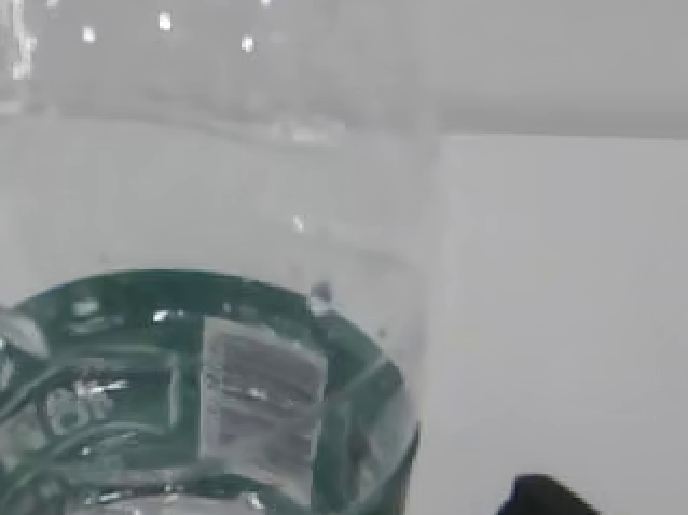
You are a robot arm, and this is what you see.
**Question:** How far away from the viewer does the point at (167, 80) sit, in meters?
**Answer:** The point at (167, 80) sits about 0.39 meters away.

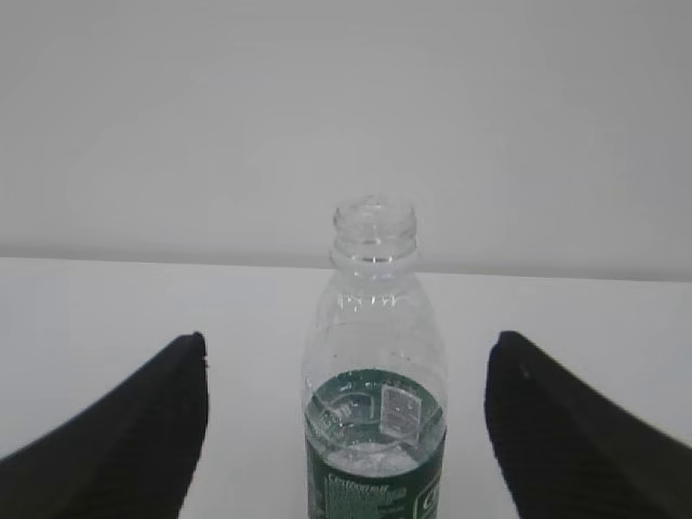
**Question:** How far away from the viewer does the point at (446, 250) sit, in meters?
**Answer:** The point at (446, 250) sits about 0.49 meters away.

